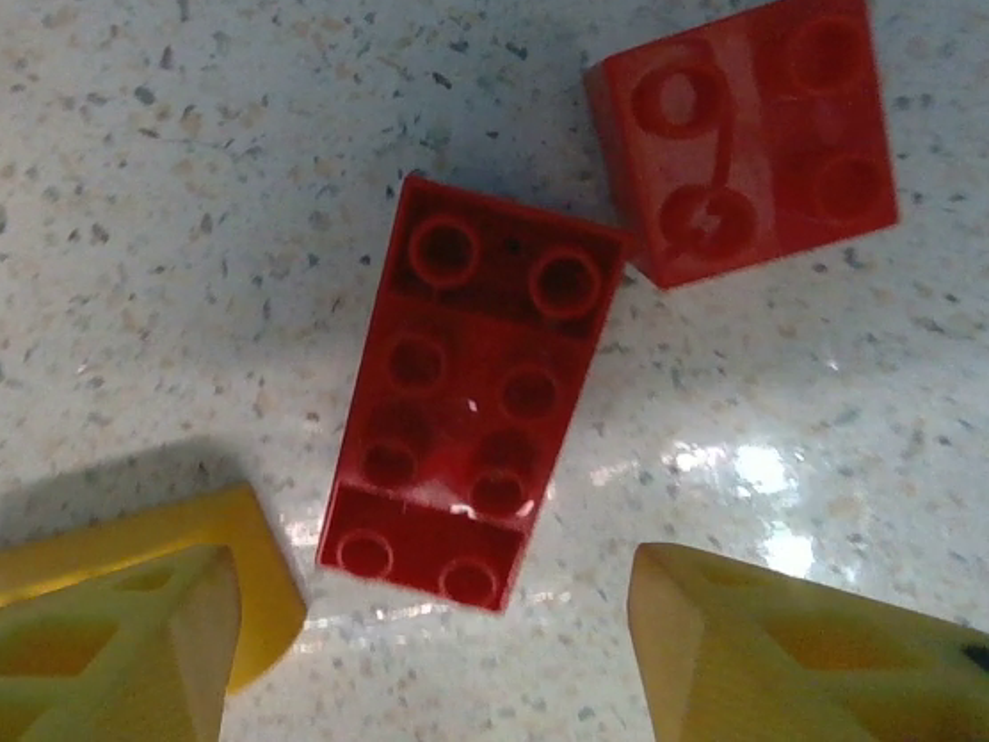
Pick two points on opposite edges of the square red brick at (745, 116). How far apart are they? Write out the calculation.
Physical size ≈ 3.1 cm
Endpoints: (719, 20), (785, 257)
Apparent size = √((785 - 719)² + (257 - 20)²) = 246 px
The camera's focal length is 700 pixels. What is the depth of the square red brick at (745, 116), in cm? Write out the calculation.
Depth = focal length · physical size / apparent size = 700 · 3.1 / 246 = 8.8 cm
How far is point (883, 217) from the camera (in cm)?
8.9
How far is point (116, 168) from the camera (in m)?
0.12
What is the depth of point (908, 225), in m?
0.11
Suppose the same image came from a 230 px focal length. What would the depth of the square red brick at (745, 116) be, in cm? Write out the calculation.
Depth = focal length · physical size / apparent size = 230 · 3.1 / 246 = 2.9 cm
